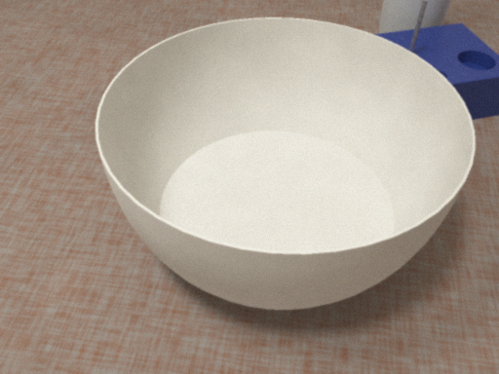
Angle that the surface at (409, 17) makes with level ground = 87°
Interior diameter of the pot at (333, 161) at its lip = 245 millimetres
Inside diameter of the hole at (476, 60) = 36 millimetres
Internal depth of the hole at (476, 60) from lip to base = 14 millimetres
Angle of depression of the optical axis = 46°
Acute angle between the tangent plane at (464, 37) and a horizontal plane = 0°
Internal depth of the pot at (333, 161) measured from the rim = 100 millimetres
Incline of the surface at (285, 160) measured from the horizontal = 0°
